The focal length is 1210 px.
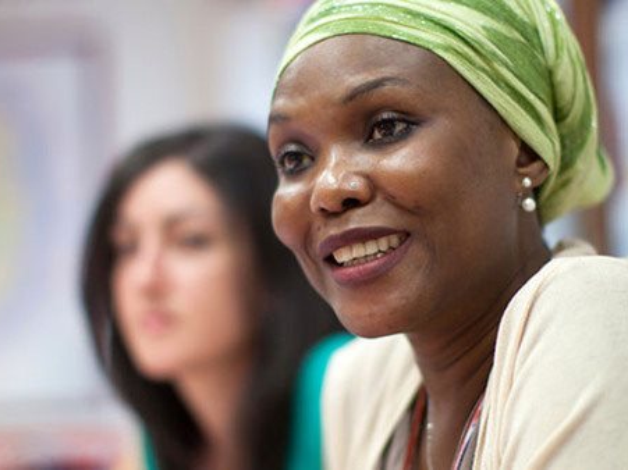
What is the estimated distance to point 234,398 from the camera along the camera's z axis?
233cm

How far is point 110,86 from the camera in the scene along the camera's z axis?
3.67 m

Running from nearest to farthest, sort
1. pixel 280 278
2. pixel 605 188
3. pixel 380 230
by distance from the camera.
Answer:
pixel 380 230, pixel 605 188, pixel 280 278

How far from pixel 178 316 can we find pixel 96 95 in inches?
61.6

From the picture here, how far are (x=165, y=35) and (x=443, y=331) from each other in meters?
2.68

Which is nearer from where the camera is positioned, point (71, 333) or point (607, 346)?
point (607, 346)

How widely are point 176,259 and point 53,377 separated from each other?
1501mm

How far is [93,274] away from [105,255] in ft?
0.15

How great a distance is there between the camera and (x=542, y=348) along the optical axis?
0.95m

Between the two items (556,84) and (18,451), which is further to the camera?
(18,451)

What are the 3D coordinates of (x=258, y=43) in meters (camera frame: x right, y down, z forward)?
(-0.17, -0.58, 3.67)

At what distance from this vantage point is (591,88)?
48.9 inches

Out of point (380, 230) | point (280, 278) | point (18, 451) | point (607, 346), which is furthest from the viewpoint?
point (18, 451)

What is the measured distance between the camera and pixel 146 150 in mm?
2411

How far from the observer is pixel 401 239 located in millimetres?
1093

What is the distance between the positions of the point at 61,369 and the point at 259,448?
157cm

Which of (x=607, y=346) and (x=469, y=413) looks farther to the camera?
(x=469, y=413)

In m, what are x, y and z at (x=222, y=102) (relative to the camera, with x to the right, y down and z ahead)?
(-0.28, -0.41, 3.70)

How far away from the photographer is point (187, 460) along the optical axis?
2.31 m

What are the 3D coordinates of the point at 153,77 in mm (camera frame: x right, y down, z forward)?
(-485, -479, 3675)

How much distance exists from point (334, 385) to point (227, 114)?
223 cm

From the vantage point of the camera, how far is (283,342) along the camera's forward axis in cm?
230

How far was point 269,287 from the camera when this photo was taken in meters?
2.34
